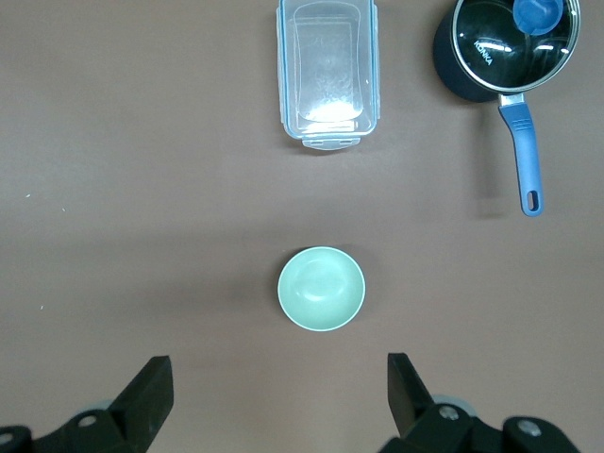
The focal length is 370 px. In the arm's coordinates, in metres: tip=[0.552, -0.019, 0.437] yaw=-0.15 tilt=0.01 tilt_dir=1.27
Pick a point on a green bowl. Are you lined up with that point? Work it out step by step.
Green bowl: pixel (322, 280)
Spot straight below the gripper: (295, 234)
Error right in the image: about 0.044 m
Error up in the image: about -0.076 m
Image right, in the arm's axes = (cos(yaw), sin(yaw)) = (cos(-0.15), sin(-0.15)) = (0.989, -0.149)
Image up, in the arm's axes = (-sin(yaw), cos(yaw)) = (0.149, 0.989)
Move = error right * image right + error up * image up = 0.044 * (0.989, -0.149) + (-0.076) * (0.149, 0.989) = (0.032, -0.082) m
Goal = tip + move = (0.552, -0.019) + (0.032, -0.082) = (0.584, -0.101) m
Length of the move = sqrt(0.032^2 + (-0.082)^2) = 0.088 m
Lined up (within 0.02 m)? 0.088 >= 0.02, so no
